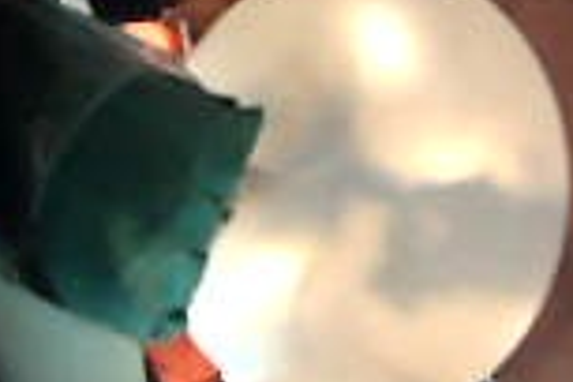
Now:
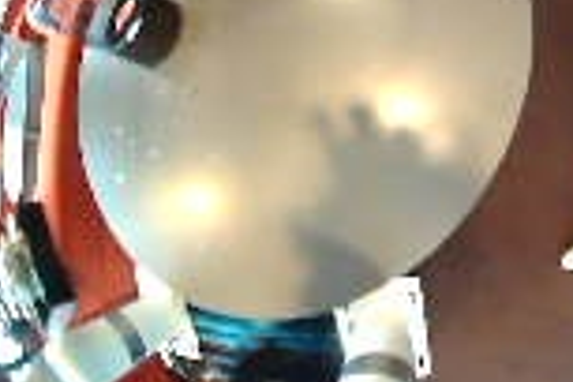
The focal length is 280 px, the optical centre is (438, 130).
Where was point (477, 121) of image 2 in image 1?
[520, 255]
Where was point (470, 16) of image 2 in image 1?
[497, 147]
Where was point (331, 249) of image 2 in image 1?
[399, 376]
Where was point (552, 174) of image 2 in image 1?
out of view
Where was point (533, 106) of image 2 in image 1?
out of view
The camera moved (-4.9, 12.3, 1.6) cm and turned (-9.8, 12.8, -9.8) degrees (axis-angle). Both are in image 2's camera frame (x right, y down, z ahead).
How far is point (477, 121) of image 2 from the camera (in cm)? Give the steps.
In image 1: (520, 255)
Lens distortion: too large to triangulate
Depth by eye ≈ 36.1 cm
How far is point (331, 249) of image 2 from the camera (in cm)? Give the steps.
In image 1: (399, 376)
Lens distortion: too large to triangulate
Depth by eye ≈ 32.8 cm
